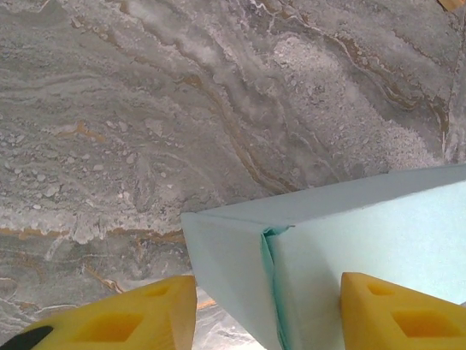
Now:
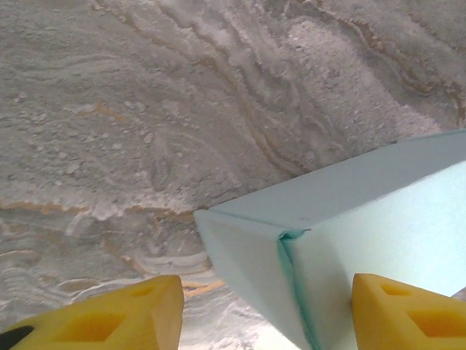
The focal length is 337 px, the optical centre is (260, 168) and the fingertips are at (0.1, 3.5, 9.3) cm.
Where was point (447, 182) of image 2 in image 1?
[433, 202]
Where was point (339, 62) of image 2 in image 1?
[324, 78]
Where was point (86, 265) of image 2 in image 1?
[66, 291]
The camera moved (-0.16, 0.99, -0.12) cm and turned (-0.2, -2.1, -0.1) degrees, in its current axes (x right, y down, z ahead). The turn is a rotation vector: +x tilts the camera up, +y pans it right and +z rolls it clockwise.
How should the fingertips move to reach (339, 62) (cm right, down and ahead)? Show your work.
In image 1: (324, 78)
Lens distortion: small, but the parallax is too slight for a reliable depth
Estimated depth ≈ 22.7 cm
Right of the camera = (x - centre x) × depth / focal length = (339 - 260) × 22.7 / 337 = 5.3 cm
Down from the camera = (y - centre y) × depth / focal length = (62 - 168) × 22.7 / 337 = -7.1 cm
Offset = (right, down, depth) - fingertips = (5.3, -7.1, 22.7) - (0.1, 3.5, 9.3) = (5.2, -10.6, 13.4) cm
Between the fingers? no
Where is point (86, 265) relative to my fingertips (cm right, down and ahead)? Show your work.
In image 1: (66, 291)
Lens distortion: small
Corrected for the turn = (66, 291) rotated by (0.2, 2.1, 0.1) degrees = (82, 287)
Shift in y = 287 - 265 = 22 px
Pixels from centre = 287 - 168 = 119 px
Depth = (focal length × move down - pixels from centre × move ahead) / shift = (337 × 0.99 - 119 × (-0.12)) / 22 = (333.63 - (-14.28)) / 22 = 347.91 / 22 = 15.8 cm
Right of the camera ≈ -8.3 cm
Down from the camera ≈ 4.6 cm
Offset = (right, down, depth) - fingertips = (-8.3, 4.6, 15.8) - (0.1, 3.5, 9.3) = (-8.4, 1.1, 6.5) cm
Between the fingers? no
